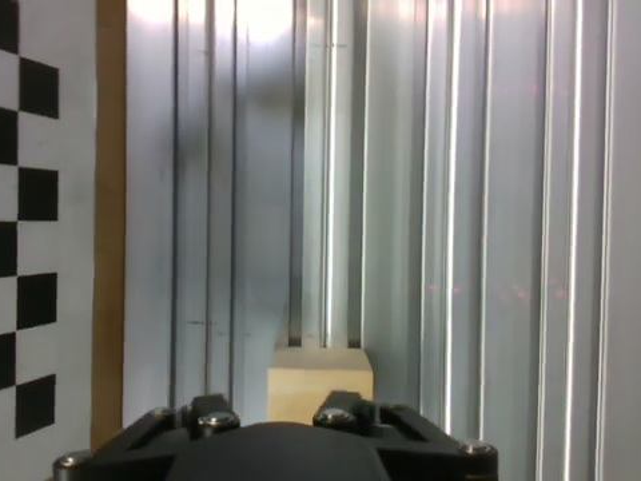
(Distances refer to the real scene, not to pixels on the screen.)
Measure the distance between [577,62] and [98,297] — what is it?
1.128 ft

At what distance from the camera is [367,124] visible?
401 mm

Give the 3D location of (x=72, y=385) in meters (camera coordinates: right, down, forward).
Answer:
(-0.149, 0.087, 0.358)

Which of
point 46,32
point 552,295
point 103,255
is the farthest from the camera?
point 552,295

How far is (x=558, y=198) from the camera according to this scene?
40.6 centimetres

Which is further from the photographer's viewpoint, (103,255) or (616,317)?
(616,317)

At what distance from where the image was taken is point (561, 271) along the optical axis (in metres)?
0.407

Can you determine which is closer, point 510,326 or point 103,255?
point 103,255

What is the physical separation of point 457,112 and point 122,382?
0.941 ft

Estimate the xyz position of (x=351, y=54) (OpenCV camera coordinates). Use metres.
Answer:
(0.021, -0.123, 0.400)

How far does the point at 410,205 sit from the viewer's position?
15.90 inches

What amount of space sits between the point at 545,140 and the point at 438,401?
0.608 feet

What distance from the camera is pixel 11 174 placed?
31.0cm

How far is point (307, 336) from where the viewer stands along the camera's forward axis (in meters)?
0.405

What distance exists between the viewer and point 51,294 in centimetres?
33.8

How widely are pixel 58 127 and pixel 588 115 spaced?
33.1cm

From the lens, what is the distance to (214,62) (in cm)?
39.7
